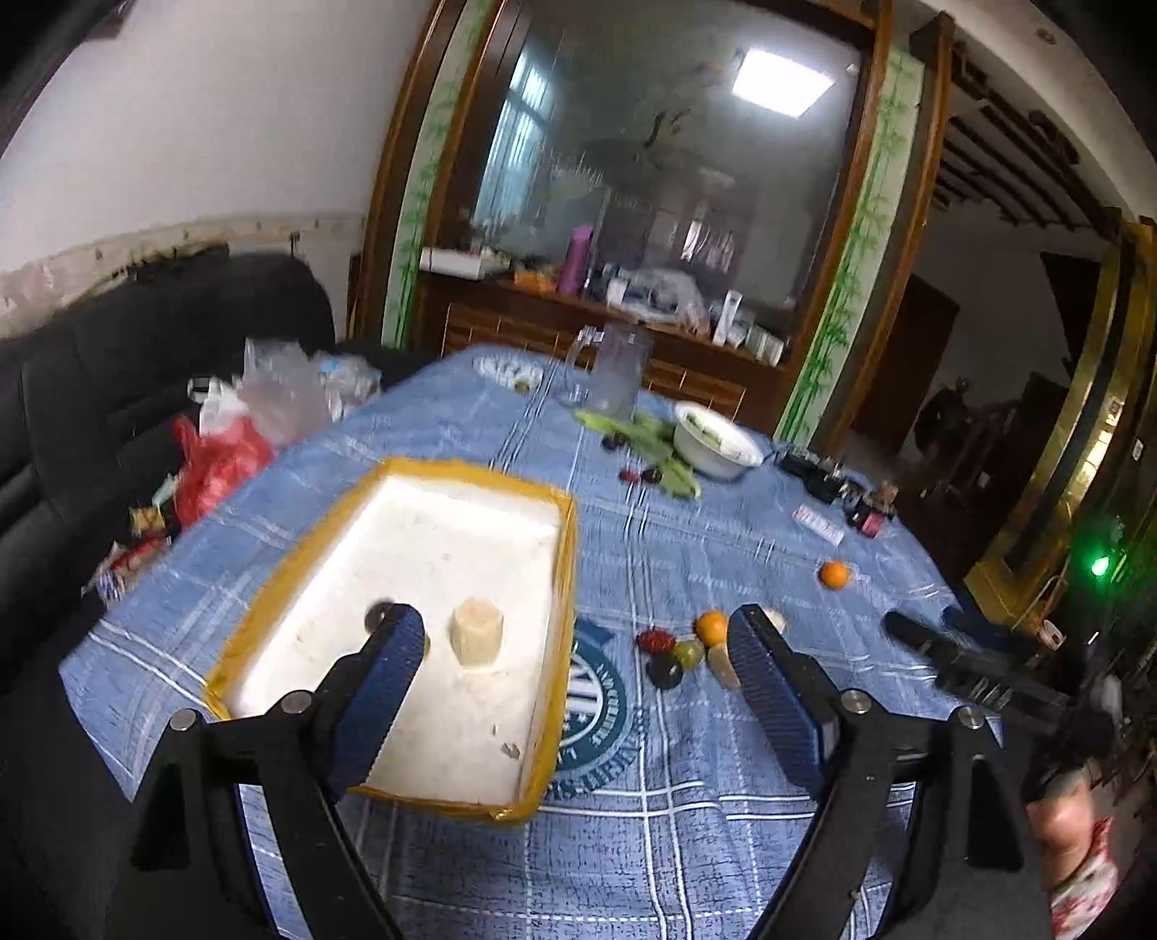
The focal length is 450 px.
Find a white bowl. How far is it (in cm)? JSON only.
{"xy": [724, 458], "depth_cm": 58.1}
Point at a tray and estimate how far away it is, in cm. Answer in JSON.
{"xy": [427, 536], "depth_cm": 37.2}
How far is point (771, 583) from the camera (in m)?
0.44
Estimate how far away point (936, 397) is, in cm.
263.3
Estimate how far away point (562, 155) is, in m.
1.18
